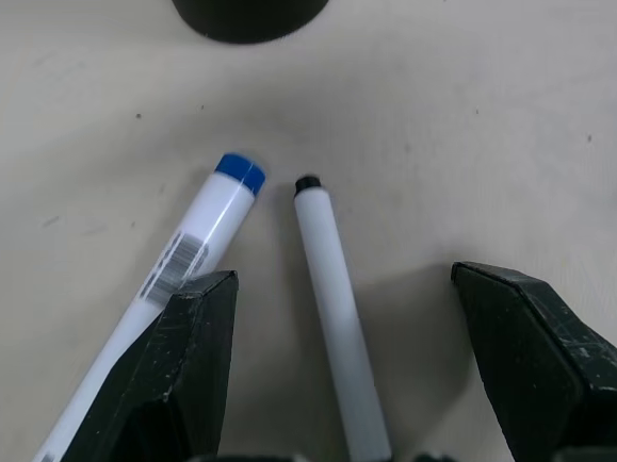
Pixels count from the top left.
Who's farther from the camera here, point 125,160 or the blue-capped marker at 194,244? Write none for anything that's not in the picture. Point 125,160.
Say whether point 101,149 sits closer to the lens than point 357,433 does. Nope.
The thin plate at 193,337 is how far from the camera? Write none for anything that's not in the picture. none
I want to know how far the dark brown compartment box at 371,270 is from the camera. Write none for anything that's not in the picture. none
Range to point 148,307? Around 9.7 cm.
